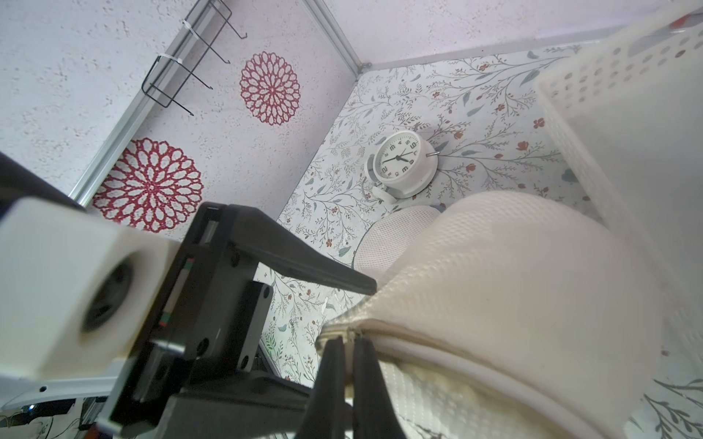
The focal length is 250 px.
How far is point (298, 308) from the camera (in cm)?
51.7
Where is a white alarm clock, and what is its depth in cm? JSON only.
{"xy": [404, 163], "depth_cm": 44.5}
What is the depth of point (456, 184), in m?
0.415
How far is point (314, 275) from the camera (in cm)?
14.3
